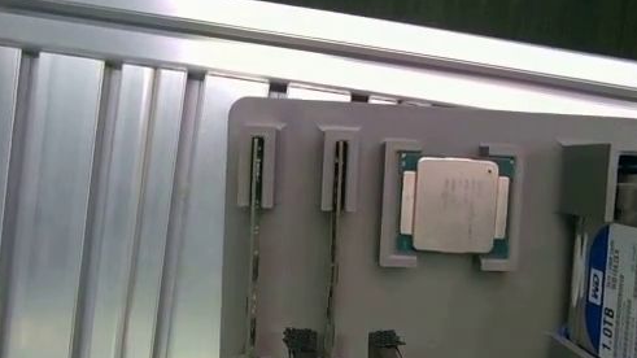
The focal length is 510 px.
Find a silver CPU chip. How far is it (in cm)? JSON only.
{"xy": [457, 190], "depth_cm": 23.1}
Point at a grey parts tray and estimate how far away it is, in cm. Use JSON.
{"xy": [474, 318], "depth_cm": 24.8}
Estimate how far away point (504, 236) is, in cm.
23.4
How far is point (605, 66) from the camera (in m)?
0.25
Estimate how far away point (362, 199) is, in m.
0.24
